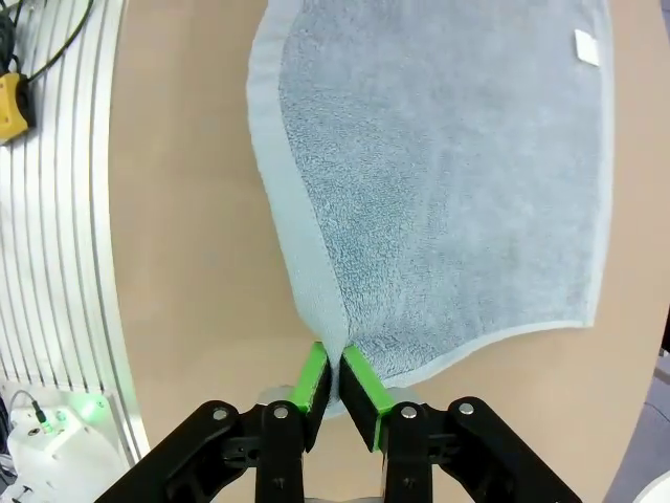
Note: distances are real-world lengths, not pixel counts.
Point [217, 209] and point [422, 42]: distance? 20.4 centimetres
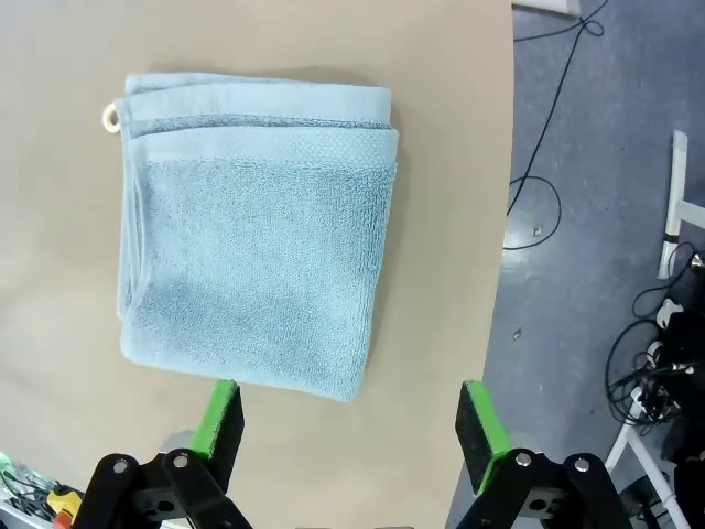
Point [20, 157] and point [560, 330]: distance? 140.9 centimetres
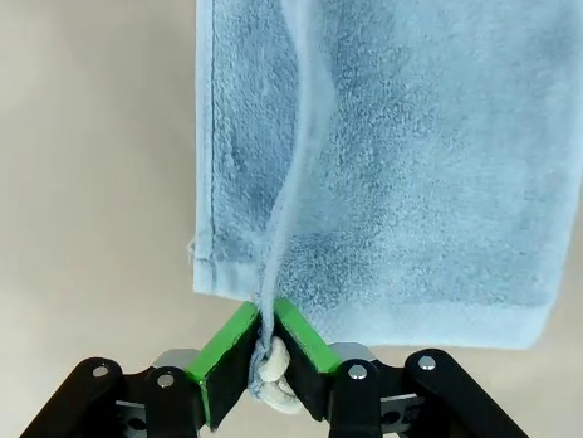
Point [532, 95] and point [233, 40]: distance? 12.6 centimetres
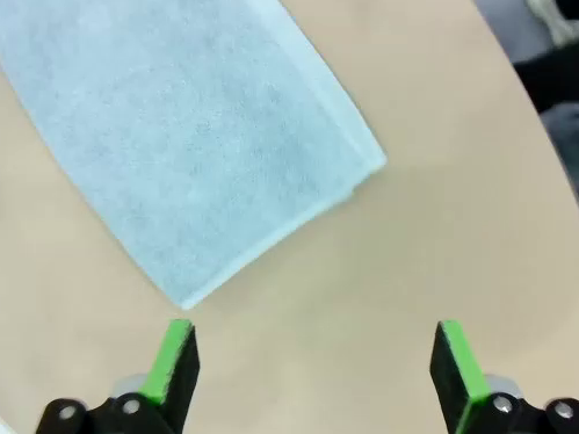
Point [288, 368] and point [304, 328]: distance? 4.0 centimetres
